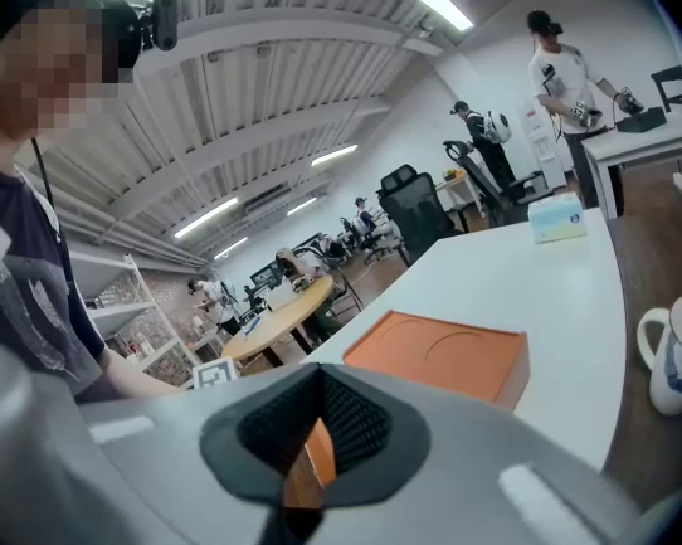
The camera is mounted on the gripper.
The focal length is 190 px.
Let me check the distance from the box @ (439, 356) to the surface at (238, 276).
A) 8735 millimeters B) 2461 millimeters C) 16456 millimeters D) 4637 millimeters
D
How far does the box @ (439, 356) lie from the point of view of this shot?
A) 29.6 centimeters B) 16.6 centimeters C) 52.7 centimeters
A
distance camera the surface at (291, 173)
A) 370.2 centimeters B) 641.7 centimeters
A
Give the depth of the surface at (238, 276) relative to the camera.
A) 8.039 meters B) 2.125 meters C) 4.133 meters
C
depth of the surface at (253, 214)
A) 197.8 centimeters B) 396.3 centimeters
B
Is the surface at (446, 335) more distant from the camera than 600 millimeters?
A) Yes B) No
B
